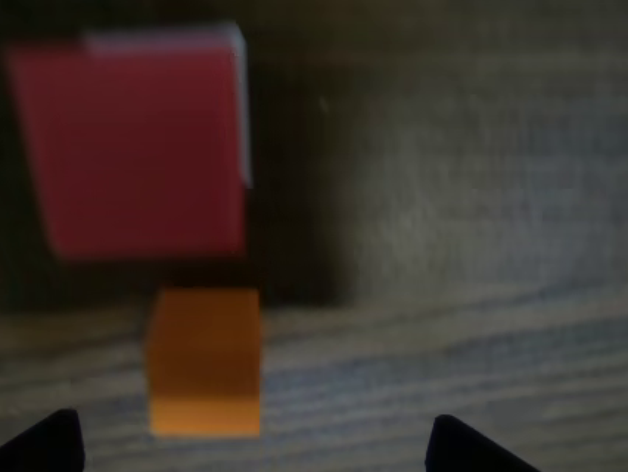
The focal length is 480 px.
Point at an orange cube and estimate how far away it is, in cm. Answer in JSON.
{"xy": [205, 334], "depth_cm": 10.8}
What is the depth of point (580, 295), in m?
0.127
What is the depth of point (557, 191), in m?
0.116
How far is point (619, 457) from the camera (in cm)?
15.1
